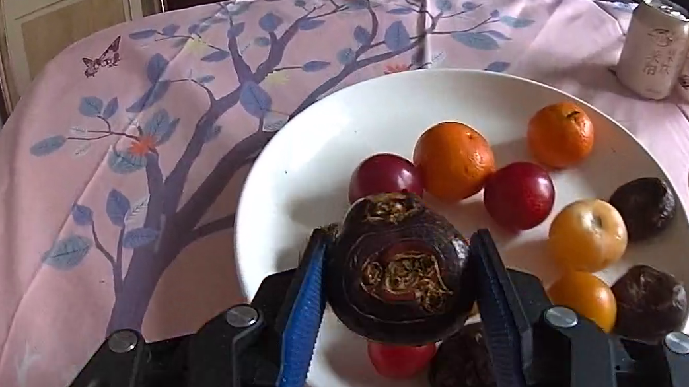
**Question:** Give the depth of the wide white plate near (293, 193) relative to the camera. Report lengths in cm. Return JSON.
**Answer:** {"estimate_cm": 23.1}

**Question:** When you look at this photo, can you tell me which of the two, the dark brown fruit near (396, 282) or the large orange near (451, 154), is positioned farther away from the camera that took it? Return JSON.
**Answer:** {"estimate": "large orange"}

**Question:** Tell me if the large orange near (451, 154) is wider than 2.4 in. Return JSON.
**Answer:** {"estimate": false}

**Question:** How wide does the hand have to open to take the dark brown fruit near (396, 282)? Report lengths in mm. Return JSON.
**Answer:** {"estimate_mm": 37}

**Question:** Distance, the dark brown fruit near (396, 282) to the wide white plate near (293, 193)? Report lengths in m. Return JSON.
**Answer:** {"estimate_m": 0.143}

